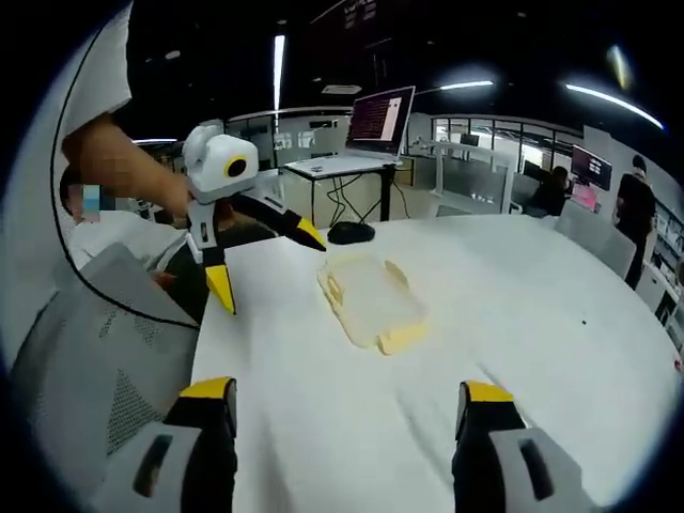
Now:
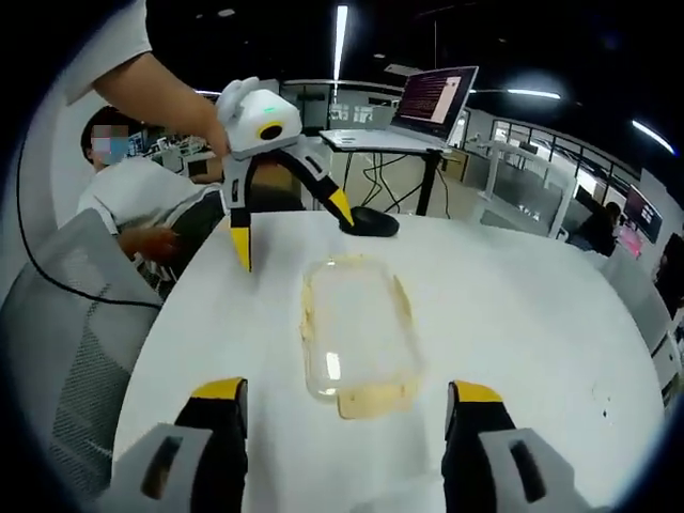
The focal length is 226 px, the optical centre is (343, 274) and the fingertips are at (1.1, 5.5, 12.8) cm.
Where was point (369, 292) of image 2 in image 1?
[369, 276]
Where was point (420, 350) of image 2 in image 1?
[420, 302]
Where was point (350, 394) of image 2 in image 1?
[386, 335]
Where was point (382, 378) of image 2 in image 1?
[399, 324]
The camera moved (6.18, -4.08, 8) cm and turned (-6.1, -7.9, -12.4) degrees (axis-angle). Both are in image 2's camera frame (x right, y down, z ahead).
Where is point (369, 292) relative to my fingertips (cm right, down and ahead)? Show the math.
Match in image 1: (369, 276)
Lens distortion: small
Without the rotation = (369, 276) rotated by (6.1, 7.9, 12.4) degrees = (403, 261)
Disparity in x = 403 - 369 = 34 px
Pixels from centre = 403 - 343 = 60 px
Depth = (focal length · move right - pixels from centre · move ahead) / disparity = (226 · 6.18 - 60 · 8) / 34 = (1396.68 - 480) / 34 = 916.68 / 34 = 27.0 cm
Right of the camera = (x - centre x) · depth / focal length = (369 - 343) · 27.0 / 226 = 3.1 cm
Down from the camera = (y - centre y) · depth / focal length = (292 - 274) · 27.0 / 226 = 2.2 cm
Offset = (right, down, depth) - fingertips = (3.1, 2.2, 27.0) - (1.1, 5.5, 12.8) = (2.0, -3.3, 14.2) cm
Would closing now pinch that exact spot? no
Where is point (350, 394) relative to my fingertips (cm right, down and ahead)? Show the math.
Match in image 1: (386, 335)
Lens distortion: too large to triangulate
Estimated depth ≈ 16.7 cm
Right of the camera ≈ 0.5 cm
Down from the camera ≈ 10.0 cm
Offset = (right, down, depth) - fingertips = (0.5, 10.0, 16.7) - (1.1, 5.5, 12.8) = (-0.6, 4.5, 3.9) cm
Would closing now pinch that exact spot? no
